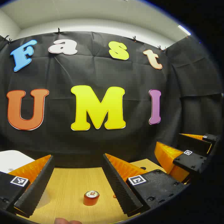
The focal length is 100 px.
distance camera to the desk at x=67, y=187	36.4 centimetres
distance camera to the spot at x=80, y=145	55.5 centimetres
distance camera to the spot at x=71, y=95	55.5 centimetres
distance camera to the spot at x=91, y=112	58.6 centimetres
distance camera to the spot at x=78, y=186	40.1 centimetres
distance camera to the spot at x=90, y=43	63.7 centimetres
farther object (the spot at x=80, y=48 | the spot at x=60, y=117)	The spot at x=80, y=48
